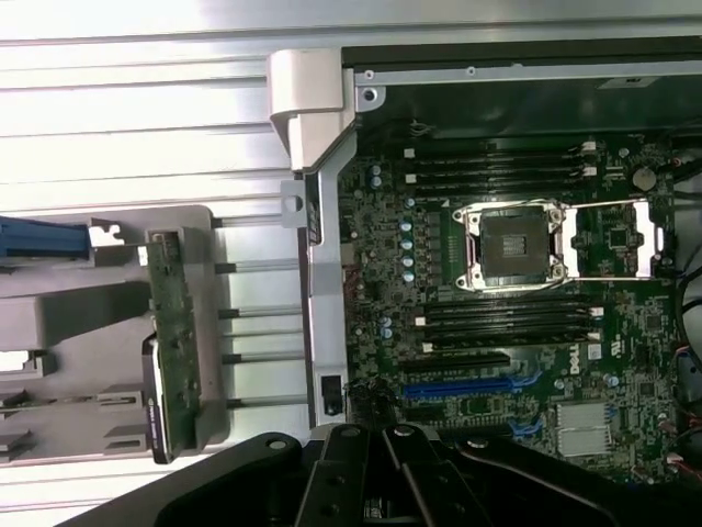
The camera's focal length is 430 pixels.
Estimate the distance from the camera to pixel (133, 158). No need to be exact. Answer: Roughly 37 centimeters.
I need to know which of the motherboard at (493, 329) and the gpu at (173, 342) is farther from the camera. Answer: The motherboard.
What's the camera's distance to the CPU socket at (516, 248)? No need to be exact. Answer: Roughly 36 centimeters.
depth from camera for pixel (265, 43)
No need to be exact. Answer: Roughly 37 centimeters.
Could you estimate how much farther pixel (45, 46) is from the camera than pixel (178, 403)? No need to be exact. Answer: Roughly 5 centimeters.
